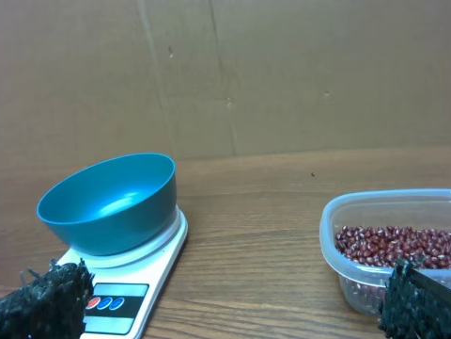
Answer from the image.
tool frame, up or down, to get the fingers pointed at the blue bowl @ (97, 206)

down

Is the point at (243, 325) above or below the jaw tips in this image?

below

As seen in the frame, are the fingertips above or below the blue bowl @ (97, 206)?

below

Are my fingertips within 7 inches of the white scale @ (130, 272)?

no

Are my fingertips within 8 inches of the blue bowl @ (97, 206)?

no

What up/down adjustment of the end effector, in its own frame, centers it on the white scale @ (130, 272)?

7.0 inches down

